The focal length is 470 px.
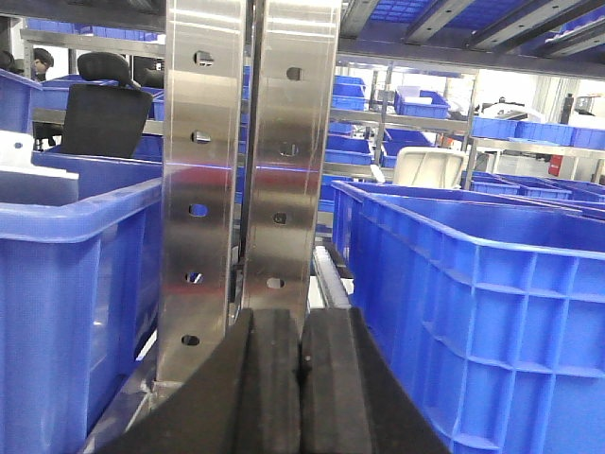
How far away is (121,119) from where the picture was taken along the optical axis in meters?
2.256

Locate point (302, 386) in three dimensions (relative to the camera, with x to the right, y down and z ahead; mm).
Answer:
(2, 33, 85)

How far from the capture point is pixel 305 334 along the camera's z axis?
0.099 meters

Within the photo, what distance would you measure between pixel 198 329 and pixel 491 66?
951mm

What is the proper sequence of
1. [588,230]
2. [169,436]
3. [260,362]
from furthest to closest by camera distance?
[588,230] → [260,362] → [169,436]

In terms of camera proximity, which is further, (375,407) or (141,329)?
(141,329)

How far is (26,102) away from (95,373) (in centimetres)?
92.7

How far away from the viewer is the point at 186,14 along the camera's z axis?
0.285 meters

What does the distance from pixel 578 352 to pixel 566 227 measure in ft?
1.448

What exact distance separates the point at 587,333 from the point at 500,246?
0.083 m

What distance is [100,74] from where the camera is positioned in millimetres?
2169

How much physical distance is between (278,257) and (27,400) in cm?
16.8

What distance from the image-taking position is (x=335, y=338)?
0.097 m

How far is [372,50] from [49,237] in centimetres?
94.2

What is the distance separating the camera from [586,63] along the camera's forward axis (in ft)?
3.453

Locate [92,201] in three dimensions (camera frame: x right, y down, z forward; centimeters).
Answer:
(-11.3, -0.3, 26.7)

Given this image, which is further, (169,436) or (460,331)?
(460,331)

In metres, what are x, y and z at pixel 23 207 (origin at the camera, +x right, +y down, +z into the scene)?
(-0.131, 0.001, 0.230)

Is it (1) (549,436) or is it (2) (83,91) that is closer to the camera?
(1) (549,436)

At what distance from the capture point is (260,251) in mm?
329

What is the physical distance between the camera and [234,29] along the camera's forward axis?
0.289 metres

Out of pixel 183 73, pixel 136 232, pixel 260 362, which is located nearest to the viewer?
pixel 260 362

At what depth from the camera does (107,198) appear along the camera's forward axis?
28.4 centimetres
